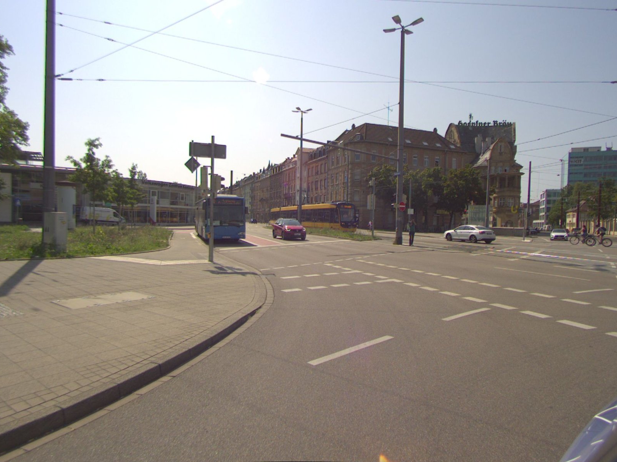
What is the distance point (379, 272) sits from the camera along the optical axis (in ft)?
38.3

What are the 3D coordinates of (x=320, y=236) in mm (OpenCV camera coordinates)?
(961, 414, 31447)

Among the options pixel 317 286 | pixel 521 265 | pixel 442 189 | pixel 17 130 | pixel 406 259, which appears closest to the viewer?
pixel 317 286

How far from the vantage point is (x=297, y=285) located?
29.9 ft

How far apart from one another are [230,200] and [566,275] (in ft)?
58.7

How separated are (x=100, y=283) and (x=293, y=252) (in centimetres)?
1064

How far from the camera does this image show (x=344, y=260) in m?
14.9

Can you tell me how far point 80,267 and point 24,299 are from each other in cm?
403

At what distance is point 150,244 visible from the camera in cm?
1884

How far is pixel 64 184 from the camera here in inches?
1266

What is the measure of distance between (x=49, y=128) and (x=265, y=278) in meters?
10.6

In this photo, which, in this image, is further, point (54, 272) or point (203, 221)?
point (203, 221)

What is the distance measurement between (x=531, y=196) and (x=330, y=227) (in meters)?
50.0

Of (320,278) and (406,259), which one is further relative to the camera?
(406,259)

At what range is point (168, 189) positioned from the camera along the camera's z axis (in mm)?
66223

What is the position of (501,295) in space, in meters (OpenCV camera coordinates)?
(4.00, 1.29, 8.05)

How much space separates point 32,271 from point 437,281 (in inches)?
404

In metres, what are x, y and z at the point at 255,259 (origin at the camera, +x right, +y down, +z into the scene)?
(-2.12, 1.08, 15.19)

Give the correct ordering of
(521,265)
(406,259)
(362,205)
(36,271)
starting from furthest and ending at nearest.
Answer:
(362,205) → (406,259) → (521,265) → (36,271)

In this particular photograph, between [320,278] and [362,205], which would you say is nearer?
[320,278]

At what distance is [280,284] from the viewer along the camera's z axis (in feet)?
30.6

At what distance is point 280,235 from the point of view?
31.8 meters

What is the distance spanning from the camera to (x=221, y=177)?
14283 millimetres
